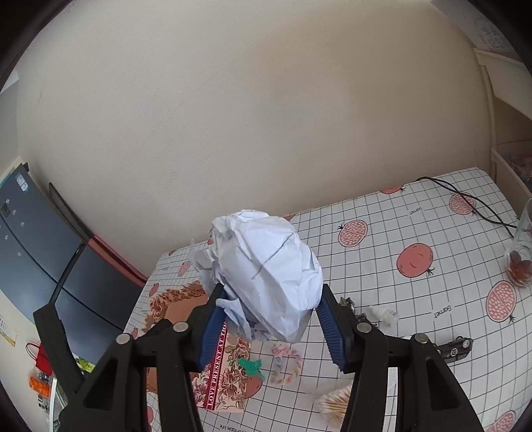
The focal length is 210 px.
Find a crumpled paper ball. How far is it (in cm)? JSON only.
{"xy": [266, 272], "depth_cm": 9.7}
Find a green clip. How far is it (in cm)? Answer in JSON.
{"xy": [251, 366], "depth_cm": 28.2}
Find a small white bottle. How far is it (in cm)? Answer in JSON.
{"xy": [384, 314], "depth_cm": 24.3}
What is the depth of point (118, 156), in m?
0.60
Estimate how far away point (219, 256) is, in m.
0.11
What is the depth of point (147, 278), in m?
1.60
